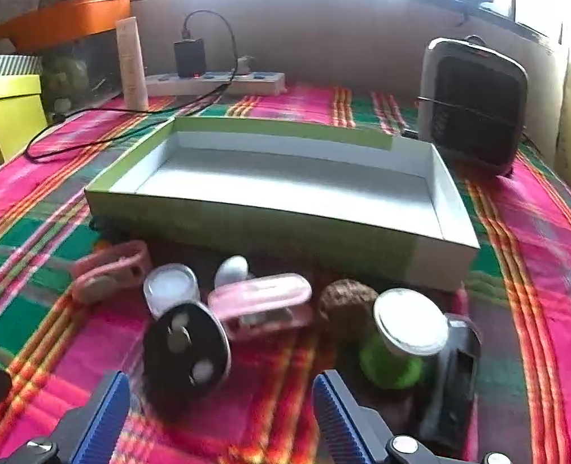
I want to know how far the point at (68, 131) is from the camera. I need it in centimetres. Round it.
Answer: 41 centimetres, roughly.
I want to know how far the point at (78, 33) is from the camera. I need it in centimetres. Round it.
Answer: 45 centimetres, roughly.
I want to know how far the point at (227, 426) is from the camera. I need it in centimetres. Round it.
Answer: 12 centimetres, roughly.
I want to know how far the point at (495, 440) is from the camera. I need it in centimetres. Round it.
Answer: 12 centimetres, roughly.
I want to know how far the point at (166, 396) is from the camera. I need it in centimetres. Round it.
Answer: 13 centimetres, roughly.
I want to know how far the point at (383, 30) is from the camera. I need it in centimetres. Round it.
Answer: 57 centimetres, roughly.
